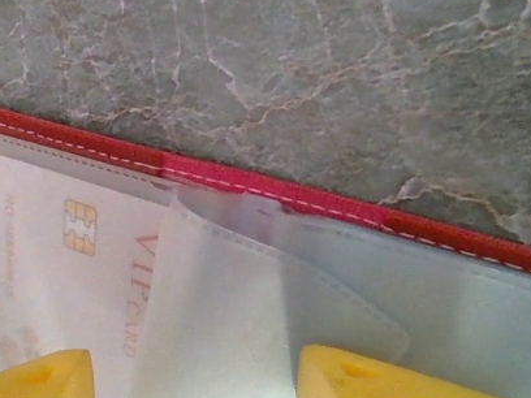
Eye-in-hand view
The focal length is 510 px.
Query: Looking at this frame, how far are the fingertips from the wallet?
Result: I estimate 1.8 centimetres.
